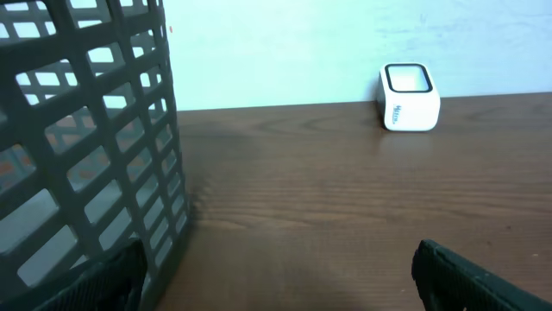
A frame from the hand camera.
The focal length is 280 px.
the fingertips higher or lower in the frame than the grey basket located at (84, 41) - Lower
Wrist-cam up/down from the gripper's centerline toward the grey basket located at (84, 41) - Up
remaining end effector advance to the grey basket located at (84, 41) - 7.0 cm
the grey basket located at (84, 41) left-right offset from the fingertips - Left: 9.0 cm
